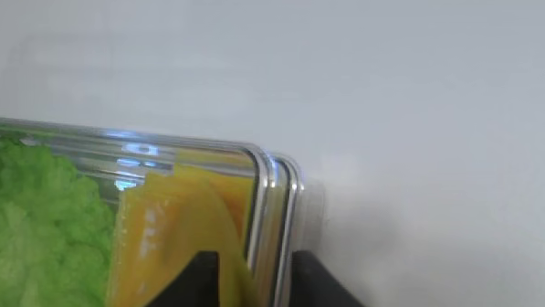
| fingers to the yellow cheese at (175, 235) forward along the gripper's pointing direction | 0.049 m. |
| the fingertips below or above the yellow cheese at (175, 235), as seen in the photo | Below. |
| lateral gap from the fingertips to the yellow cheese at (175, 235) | Left by 0.030 m. |
